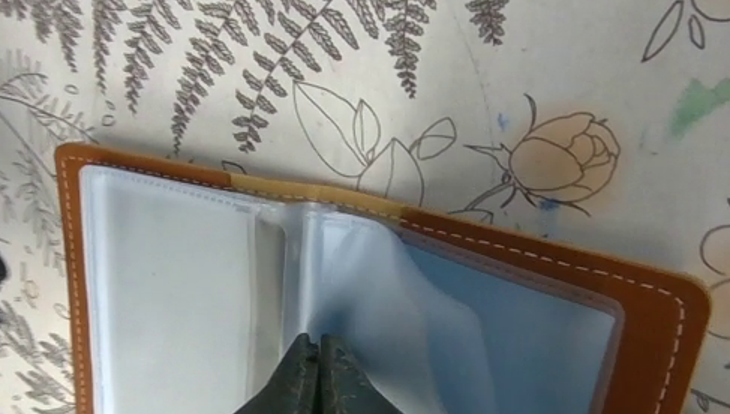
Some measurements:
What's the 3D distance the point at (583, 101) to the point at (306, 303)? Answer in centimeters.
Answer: 7.1 cm
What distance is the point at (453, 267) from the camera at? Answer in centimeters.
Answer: 12.6 cm
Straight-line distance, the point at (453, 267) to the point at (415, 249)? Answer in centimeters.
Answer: 0.9 cm
